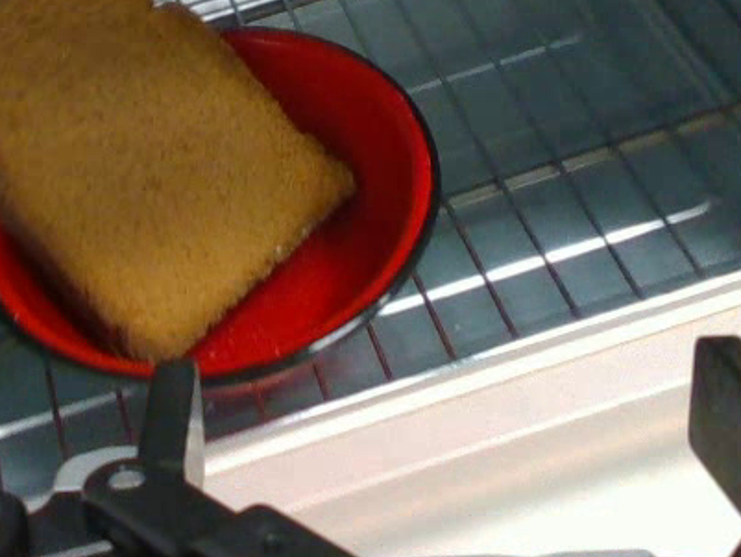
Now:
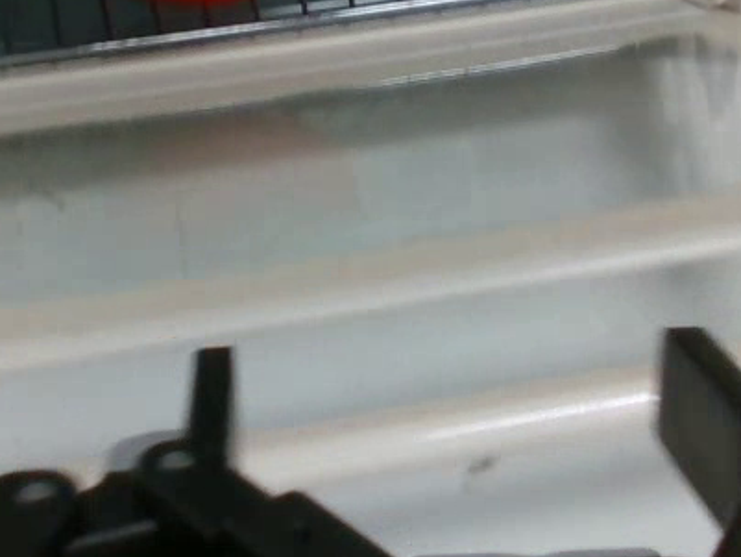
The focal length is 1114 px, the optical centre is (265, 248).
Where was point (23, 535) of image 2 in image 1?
on the gripper
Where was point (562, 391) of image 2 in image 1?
out of view
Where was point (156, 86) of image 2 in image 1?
hidden
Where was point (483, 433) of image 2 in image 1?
out of view
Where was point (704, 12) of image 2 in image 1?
out of view
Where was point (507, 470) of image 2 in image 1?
out of view
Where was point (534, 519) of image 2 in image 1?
out of view
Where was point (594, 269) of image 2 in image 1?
out of view
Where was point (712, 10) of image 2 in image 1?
out of view
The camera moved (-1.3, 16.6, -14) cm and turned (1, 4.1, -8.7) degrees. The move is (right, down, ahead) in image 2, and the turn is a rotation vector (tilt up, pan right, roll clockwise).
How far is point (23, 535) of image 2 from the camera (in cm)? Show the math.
Match in image 1: it moves with the camera, so can't triangulate
Depth ~ 12.4 cm
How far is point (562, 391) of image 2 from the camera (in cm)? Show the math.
Match in image 1: out of view, so can't triangulate
Depth ~ 32.5 cm
